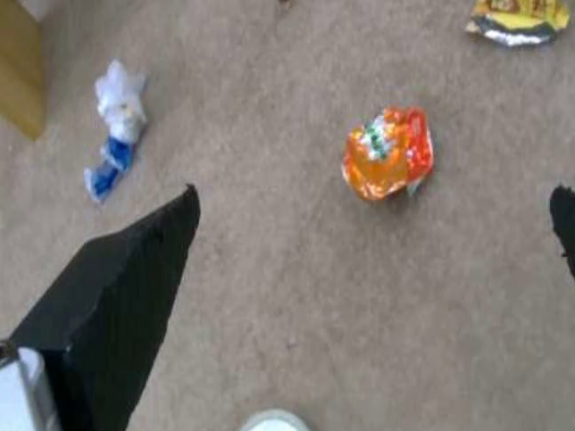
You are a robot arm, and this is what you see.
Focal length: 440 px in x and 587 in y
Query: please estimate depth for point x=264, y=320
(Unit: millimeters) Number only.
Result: 457
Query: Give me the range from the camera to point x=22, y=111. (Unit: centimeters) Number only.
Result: 84.9
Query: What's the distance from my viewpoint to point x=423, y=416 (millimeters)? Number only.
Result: 343
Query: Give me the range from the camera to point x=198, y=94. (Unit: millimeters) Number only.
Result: 669
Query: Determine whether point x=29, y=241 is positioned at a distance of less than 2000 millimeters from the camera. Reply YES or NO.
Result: YES
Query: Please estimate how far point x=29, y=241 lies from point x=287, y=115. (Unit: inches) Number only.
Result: 18.2
